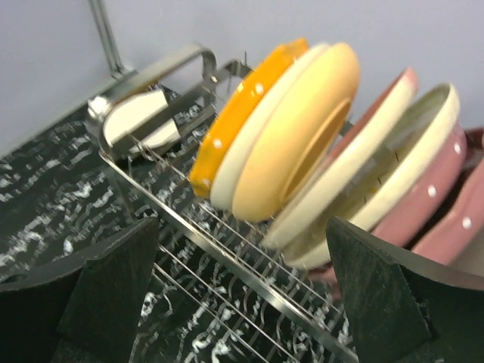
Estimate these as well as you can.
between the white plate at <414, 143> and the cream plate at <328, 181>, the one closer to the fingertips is the cream plate.
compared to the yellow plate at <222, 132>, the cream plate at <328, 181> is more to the right in this shot.
